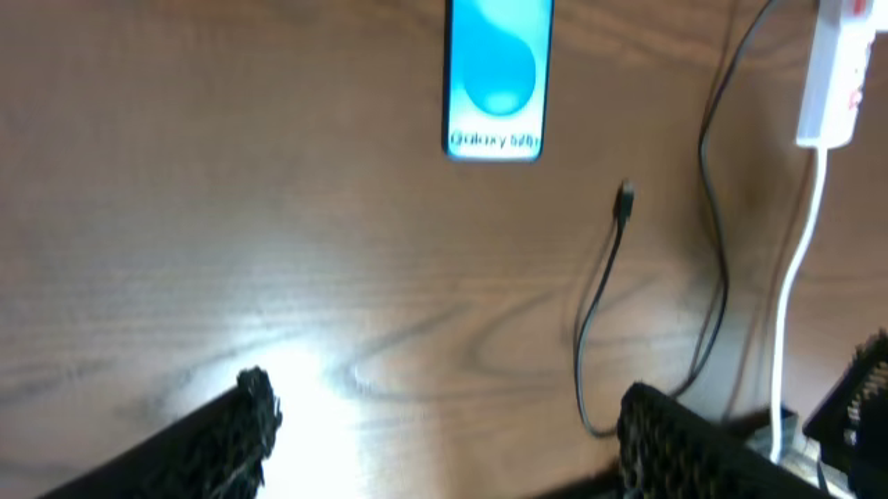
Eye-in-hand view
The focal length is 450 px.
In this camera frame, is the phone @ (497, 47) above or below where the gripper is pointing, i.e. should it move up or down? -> up
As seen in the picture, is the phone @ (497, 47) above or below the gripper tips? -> above
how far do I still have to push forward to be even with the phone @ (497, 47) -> 0.245 metres
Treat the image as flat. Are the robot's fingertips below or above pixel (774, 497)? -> above
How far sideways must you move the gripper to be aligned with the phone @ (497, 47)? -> 0.032 metres right
